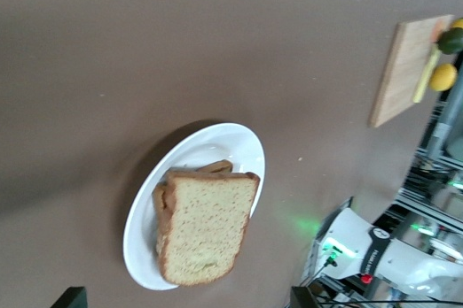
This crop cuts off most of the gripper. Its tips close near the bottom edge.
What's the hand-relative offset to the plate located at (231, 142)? Right 0.03 metres, up 0.07 metres and forward 0.26 metres.
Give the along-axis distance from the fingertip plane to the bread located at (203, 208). 0.21 metres.
